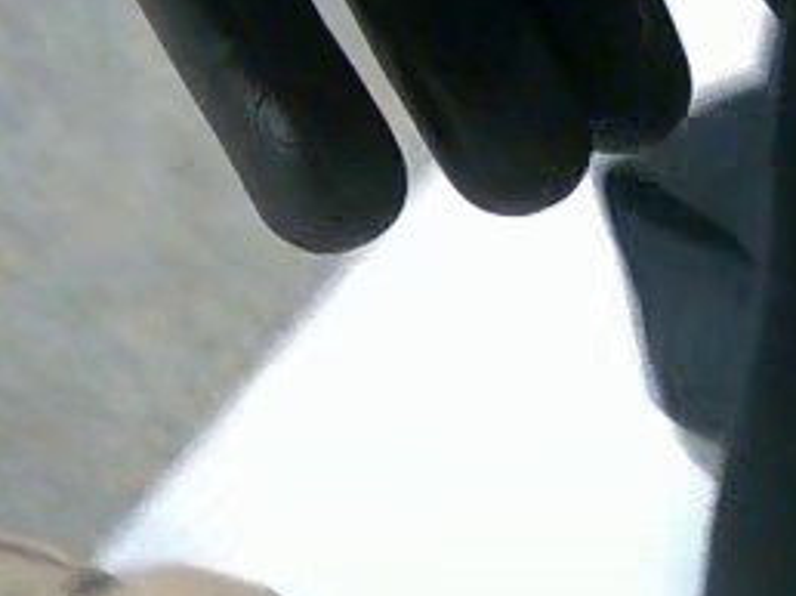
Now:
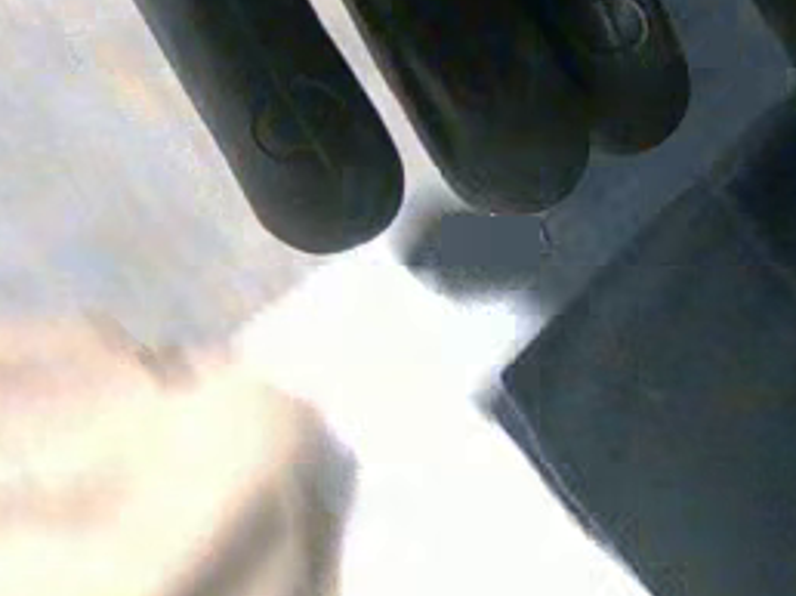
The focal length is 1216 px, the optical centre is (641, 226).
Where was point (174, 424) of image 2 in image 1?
out of view
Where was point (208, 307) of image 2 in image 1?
[104, 487]
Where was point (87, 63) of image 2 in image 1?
out of view
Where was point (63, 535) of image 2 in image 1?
out of view
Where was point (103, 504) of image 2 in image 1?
out of view
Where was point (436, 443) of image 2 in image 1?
out of view
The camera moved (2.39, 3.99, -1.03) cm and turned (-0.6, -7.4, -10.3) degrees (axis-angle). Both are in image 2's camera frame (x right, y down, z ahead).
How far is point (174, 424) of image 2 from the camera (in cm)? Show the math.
Match in image 1: out of view, so can't triangulate
Estimated depth ≈ 40.3 cm
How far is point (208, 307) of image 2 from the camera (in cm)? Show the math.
Match in image 1: (104, 487)
Lens distortion: small
Corrected for the turn = (104, 487) rotated by (0.6, 7.4, 10.3) degrees = (248, 380)
Parallax in y = 380 - 307 = 73 px
Pixels from centre = 380 - 226 = 154 px
Depth = (focal length · move down - pixels from centre · move ahead) / parallax = (1216 · 3.99 - 154 · (-1.03)) / 73 = (4851.84 - (-158.62)) / 73 = 5010.46 / 73 = 68.6 cm
